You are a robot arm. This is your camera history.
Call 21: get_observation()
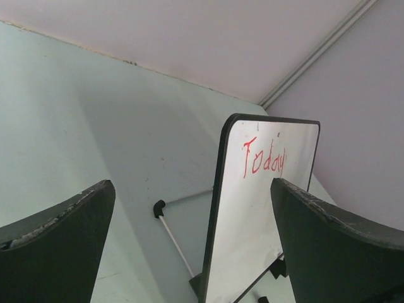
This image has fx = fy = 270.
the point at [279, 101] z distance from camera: 97.0 centimeters
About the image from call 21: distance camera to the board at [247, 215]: 28.1 centimeters
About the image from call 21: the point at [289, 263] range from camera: 12.2 centimeters
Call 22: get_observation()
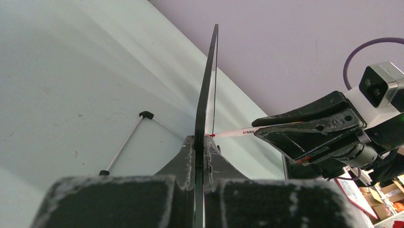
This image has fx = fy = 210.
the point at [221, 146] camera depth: 45.8 centimeters
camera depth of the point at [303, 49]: 73.1 centimeters
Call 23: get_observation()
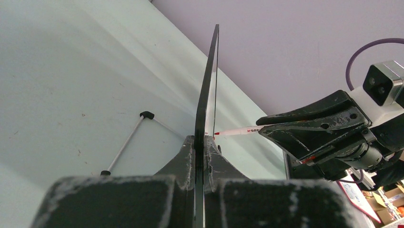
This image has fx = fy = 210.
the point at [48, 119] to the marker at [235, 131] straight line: 23.6 centimeters
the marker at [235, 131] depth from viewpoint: 29.1 centimeters
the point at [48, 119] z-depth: 24.2 centimeters
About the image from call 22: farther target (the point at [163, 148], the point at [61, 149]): The point at [163, 148]
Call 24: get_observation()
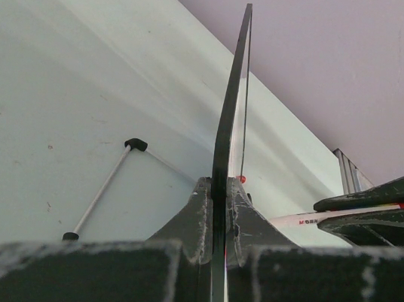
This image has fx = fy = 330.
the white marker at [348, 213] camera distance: 26.0 centimeters
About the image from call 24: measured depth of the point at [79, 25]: 43.8 centimeters
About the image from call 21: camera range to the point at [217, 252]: 24.1 centimeters
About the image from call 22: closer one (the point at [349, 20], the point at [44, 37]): The point at [44, 37]
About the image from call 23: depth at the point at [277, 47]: 74.7 centimeters
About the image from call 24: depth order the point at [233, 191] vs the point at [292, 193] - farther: The point at [292, 193]
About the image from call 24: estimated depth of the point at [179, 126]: 44.6 centimeters
